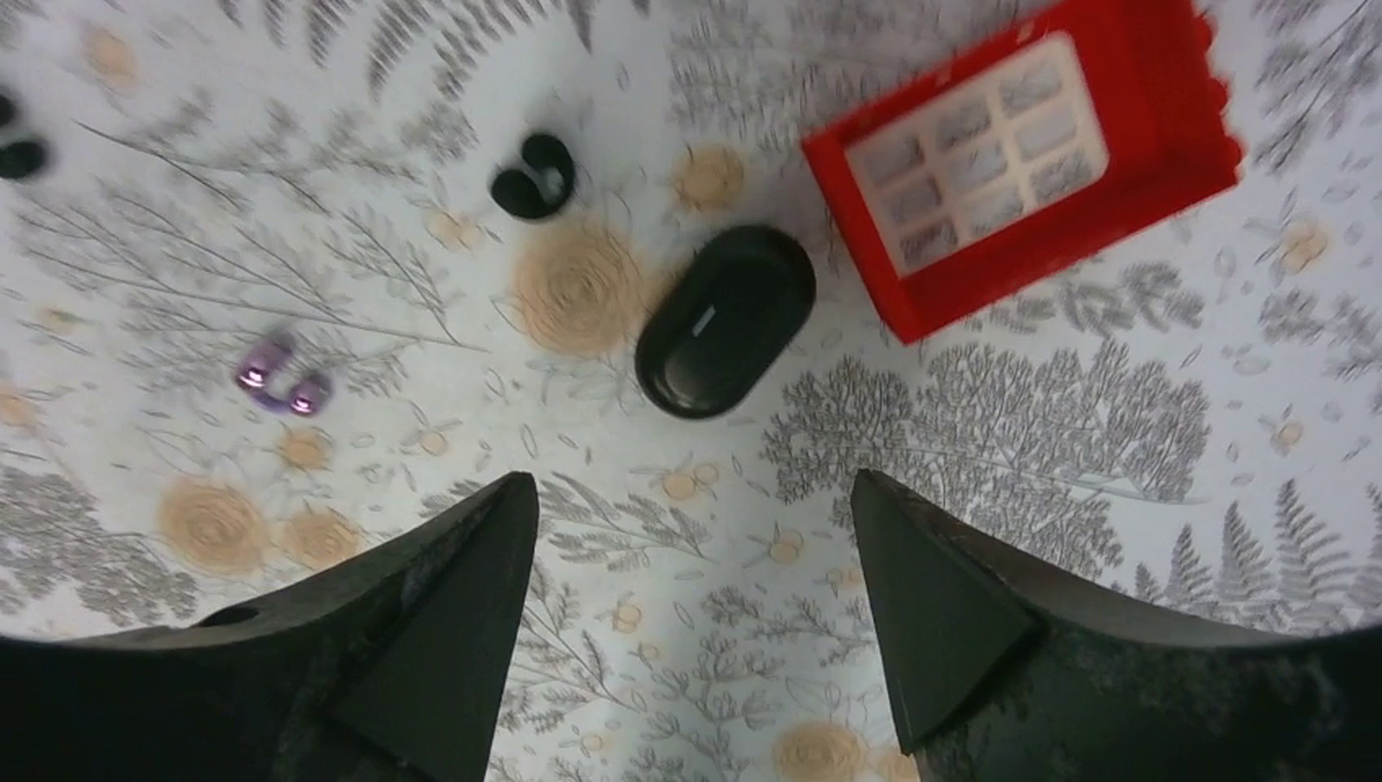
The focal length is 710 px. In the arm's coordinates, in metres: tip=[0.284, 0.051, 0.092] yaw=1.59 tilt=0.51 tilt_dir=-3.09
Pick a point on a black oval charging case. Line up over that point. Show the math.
Black oval charging case: at (722, 326)
Where the gripper would land: (700, 373)
Error right in the picture: about 0.006 m
Error up in the picture: about 0.015 m
Picture right, in the arm's axes = (cos(yaw), sin(yaw)) = (cos(1.59), sin(1.59)) = (-0.019, 1.000)
Picture up, in the arm's axes = (-sin(yaw), cos(yaw)) = (-1.000, -0.019)
Move = error right * picture right + error up * picture up = 0.006 * (-0.019, 1.000) + 0.015 * (-1.000, -0.019) = (-0.015, 0.006) m
Target = tip + move = (0.284, 0.051) + (-0.015, 0.006) = (0.269, 0.057) m
Length of the move = sqrt((-0.015)^2 + 0.006^2) = 0.016 m
Lined up before the move (within 0.02 m)? 0.016 < 0.02, so yes
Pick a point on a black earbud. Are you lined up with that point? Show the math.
Black earbud: at (535, 186)
Where the gripper would land: (700, 373)
Error right in the picture: about -0.050 m
Error up in the picture: about 0.054 m
Picture right, in the arm's axes = (cos(yaw), sin(yaw)) = (cos(1.59), sin(1.59)) = (-0.019, 1.000)
Picture up, in the arm's axes = (-sin(yaw), cos(yaw)) = (-1.000, -0.019)
Move = error right * picture right + error up * picture up = -0.050 * (-0.019, 1.000) + 0.054 * (-1.000, -0.019) = (-0.053, -0.051) m
Target = tip + move = (0.284, 0.051) + (-0.053, -0.051) = (0.231, 0.000) m
Length of the move = sqrt((-0.053)^2 + (-0.051)^2) = 0.074 m
Lined up (within 0.02 m)? 0.074 >= 0.02, so no
